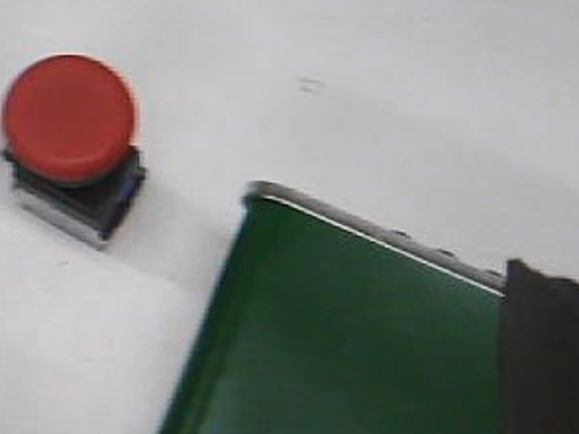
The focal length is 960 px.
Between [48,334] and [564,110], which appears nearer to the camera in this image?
[48,334]

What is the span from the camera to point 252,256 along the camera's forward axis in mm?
268

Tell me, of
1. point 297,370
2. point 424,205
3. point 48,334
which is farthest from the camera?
point 424,205

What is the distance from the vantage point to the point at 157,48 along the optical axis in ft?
1.176

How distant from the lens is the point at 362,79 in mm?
367

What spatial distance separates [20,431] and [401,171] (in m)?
0.159

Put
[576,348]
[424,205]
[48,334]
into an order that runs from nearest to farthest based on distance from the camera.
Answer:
[576,348] → [48,334] → [424,205]

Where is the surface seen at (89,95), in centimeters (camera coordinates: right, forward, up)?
(-5.7, 26.8, 3.4)

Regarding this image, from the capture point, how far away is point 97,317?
0.324 meters

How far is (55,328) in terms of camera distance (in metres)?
0.321

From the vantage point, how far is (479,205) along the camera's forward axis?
0.359 m

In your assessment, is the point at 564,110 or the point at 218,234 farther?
the point at 564,110

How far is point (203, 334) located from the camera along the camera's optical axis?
0.264m

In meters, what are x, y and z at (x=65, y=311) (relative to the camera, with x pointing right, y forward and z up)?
(-0.075, 0.323, -0.031)

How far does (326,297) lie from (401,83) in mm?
131

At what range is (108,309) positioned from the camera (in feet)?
1.066

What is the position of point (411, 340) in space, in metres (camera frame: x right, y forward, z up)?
(0.032, 0.267, -0.033)

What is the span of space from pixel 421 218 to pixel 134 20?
0.429 feet

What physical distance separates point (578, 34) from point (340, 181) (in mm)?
119

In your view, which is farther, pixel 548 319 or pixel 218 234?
pixel 218 234

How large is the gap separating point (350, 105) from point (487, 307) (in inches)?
4.60

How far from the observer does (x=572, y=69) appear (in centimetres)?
38.3
